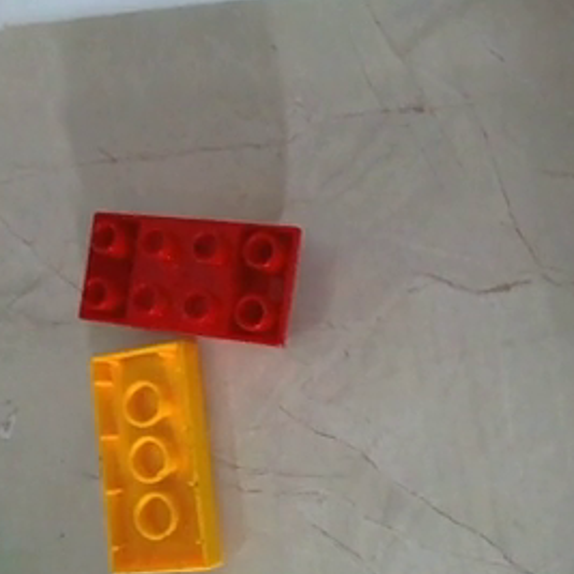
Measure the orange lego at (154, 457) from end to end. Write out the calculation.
Actual size ≈ 6.4 cm
Edges: (143, 348), (167, 571)
Apparent size = √((167 - 143)² + (571 - 348)²) = 224 px
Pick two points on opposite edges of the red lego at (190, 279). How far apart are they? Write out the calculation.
Actual size ≈ 3.0 cm
Edges: (184, 332), (197, 221)
Apparent size = √((197 - 184)² + (332 - 221)²) = 112 px
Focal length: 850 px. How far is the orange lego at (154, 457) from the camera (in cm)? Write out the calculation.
Depth = focal length × actual size / apparent size = 850 × 6.4 / 224 = 24.3 cm
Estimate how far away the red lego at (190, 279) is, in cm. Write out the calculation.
Depth = focal length × actual size / apparent size = 850 × 3.0 / 112 = 22.8 cm
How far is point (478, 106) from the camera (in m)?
0.221
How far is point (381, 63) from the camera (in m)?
0.233
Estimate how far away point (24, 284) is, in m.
0.277
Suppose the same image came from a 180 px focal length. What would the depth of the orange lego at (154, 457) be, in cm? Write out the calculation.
Depth = focal length × actual size / apparent size = 180 × 6.4 / 224 = 5.1 cm
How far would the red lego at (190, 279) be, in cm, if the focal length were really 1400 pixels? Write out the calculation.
Depth = focal length × actual size / apparent size = 1400 × 3.0 / 112 = 37.5 cm
